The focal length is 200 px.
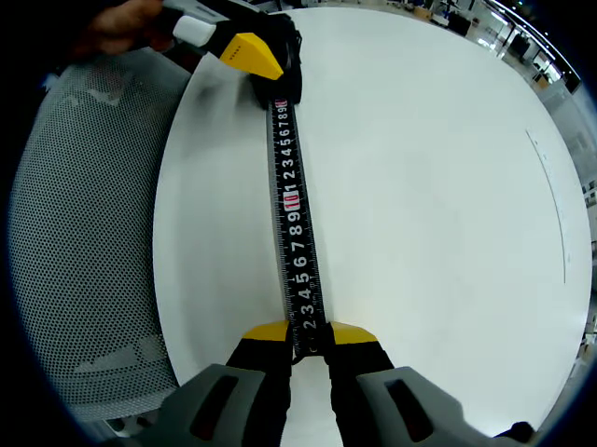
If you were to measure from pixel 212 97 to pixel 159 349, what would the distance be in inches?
11.20

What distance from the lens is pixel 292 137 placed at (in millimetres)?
140

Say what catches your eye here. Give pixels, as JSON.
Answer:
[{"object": "grey mesh chair", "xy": [89, 234]}, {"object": "case", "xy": [279, 57]}]

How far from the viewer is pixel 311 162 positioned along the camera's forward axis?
0.15m

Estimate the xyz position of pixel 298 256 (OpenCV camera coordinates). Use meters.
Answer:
(-0.005, 0.017, 0.123)

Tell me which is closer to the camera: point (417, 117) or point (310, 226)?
point (310, 226)

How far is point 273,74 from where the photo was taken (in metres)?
0.11

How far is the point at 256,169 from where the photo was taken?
15.2 cm

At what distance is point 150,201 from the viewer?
16.4 centimetres

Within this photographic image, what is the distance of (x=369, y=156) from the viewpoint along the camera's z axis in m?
0.15

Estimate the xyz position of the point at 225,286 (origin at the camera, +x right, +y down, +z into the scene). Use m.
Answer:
(-0.060, 0.042, 0.135)

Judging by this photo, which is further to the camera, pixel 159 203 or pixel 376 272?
pixel 159 203

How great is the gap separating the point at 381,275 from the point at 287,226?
73mm

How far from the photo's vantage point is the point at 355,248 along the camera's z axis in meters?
0.14

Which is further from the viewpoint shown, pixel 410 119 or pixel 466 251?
pixel 410 119

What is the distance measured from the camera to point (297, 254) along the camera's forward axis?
12.3cm

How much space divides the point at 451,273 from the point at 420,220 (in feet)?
0.17

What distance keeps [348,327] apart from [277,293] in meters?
0.06
